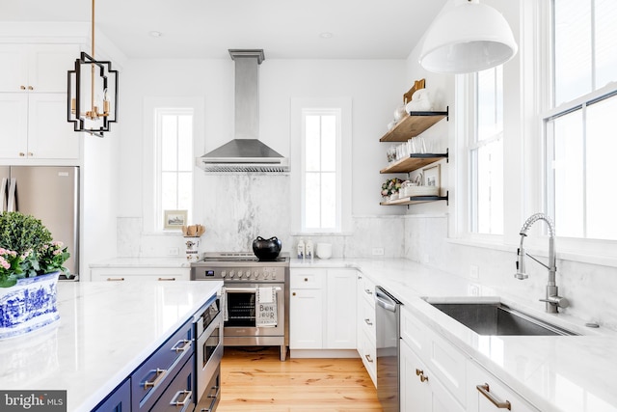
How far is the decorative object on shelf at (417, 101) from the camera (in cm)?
303.1
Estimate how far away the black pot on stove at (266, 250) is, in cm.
362.9
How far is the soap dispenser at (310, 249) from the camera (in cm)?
388.9
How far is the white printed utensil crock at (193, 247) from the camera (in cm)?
379.5
